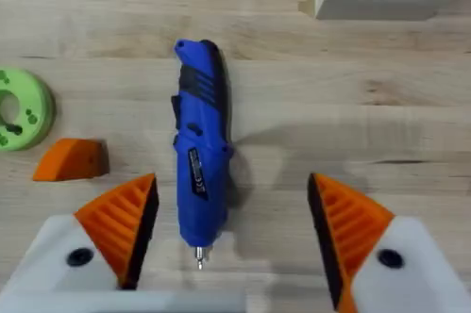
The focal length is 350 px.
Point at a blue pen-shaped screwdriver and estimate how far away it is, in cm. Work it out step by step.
Position in the image: (201, 141)
Opposite edges: (200, 41), (205, 258)
Apparent size = √((205 − 200)² + (258 − 41)²) = 217 px
Actual size ≈ 21.9 cm
Depth = focal length × actual size ÷ apparent size = 350 × 21.9 ÷ 217 = 35.3 cm
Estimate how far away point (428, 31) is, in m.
0.356
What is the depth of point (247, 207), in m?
0.366
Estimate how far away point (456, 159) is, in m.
0.355
